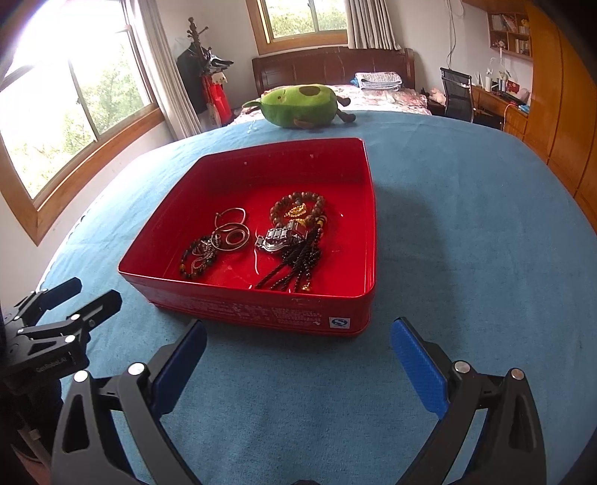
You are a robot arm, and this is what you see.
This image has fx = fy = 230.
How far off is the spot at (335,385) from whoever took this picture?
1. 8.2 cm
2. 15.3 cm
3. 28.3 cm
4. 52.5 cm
2
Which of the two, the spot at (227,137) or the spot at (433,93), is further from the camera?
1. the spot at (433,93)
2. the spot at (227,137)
1
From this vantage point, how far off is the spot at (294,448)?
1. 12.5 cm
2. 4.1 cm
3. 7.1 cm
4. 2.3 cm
1
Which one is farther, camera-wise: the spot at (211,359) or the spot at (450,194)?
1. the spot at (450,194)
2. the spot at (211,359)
1
